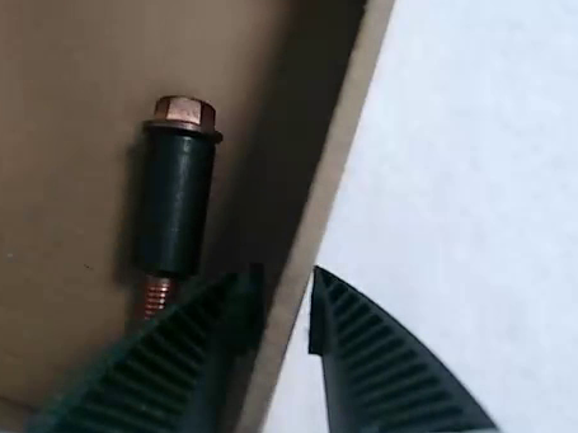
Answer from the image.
**Question:** Guess how far the surface at column 389, row 191 is from the lens. Tell me briefly.
**Answer:** Approximately 0.16 m.

**Question:** What's the range from the camera to the surface at column 484, row 257? Answer in a sentence.
**Answer:** It's 0.15 m away.

**Question:** How far is the surface at column 468, row 286 to the surface at column 386, row 366? Tell me briefly.
**Answer:** roughly 0.06 m

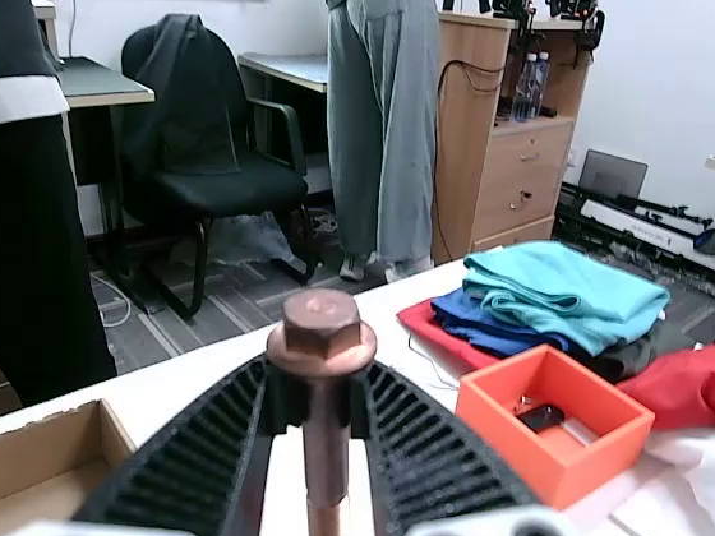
**Question:** Guess how far the surface at column 487, row 207 is from the lens. Tell me briefly.
**Answer:** Approximately 2.11 m.

**Question:** What's the range from the camera to the surface at column 266, row 199? Answer in a sentence.
**Answer:** It's 1.90 m away.

**Question:** How far is the surface at column 526, row 463 to the surface at column 616, row 5? Tell me briefly.
**Answer:** roughly 2.68 m

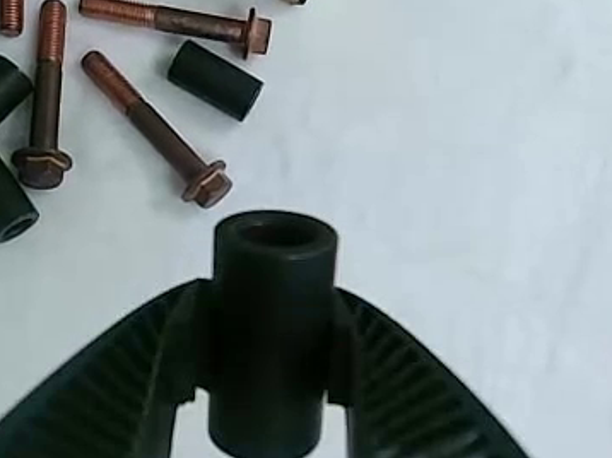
**Question:** Guess how far the surface at column 556, row 216 is from the lens. Tell me briefly.
**Answer:** Approximately 0.33 m.

**Question:** What's the range from the camera to the surface at column 416, row 452? Answer in a sentence.
**Answer:** It's 0.10 m away.

**Question:** How far is the surface at column 416, row 452 to the surface at column 556, row 216? Tell me briefly.
**Answer:** roughly 0.26 m

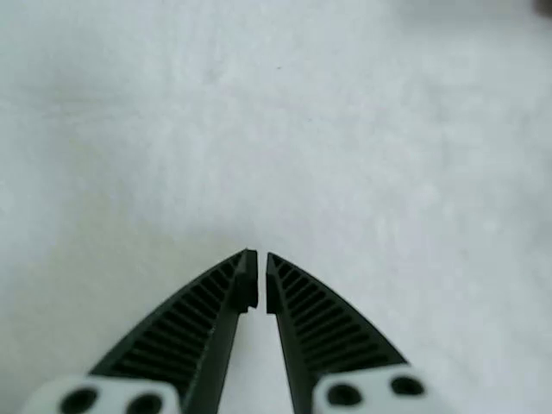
**Question:** Guess how far the surface at column 477, row 379 is from the lens. Tell me briefly.
**Answer:** Approximately 0.14 m.

**Question:** What's the range from the camera to the surface at column 527, row 212? Answer in a sentence.
**Answer:** It's 0.15 m away.

**Question:** How far is the surface at column 323, row 96 to the surface at column 527, row 212? Tell me briefly.
**Answer:** roughly 0.09 m

